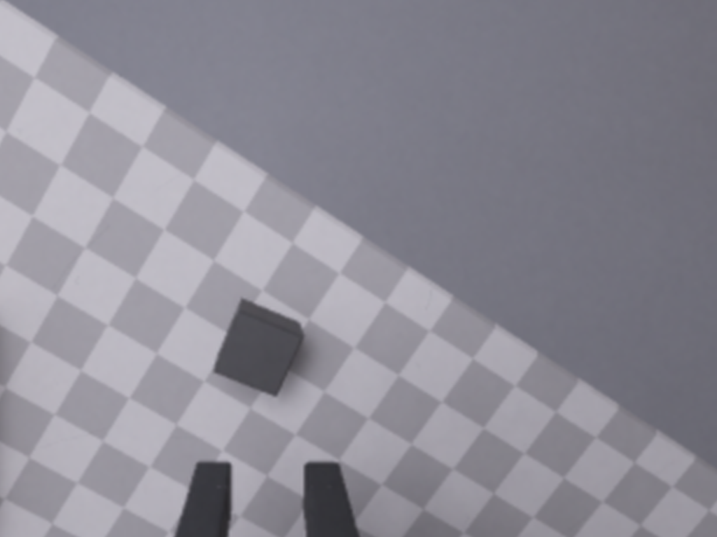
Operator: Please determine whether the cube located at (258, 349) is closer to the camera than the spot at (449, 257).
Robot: Yes.
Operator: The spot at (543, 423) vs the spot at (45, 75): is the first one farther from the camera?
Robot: Yes.
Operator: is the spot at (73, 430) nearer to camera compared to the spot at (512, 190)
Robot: Yes.
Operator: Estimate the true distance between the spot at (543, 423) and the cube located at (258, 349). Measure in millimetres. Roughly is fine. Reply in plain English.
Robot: I'd say 134 mm.
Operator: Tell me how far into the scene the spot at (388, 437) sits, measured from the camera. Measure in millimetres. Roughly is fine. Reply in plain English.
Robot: About 243 mm.
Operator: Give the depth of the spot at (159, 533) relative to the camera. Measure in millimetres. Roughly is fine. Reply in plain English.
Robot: Somewhere near 231 mm.
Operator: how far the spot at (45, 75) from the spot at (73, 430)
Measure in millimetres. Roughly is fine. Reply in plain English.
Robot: Somewhere around 141 mm.
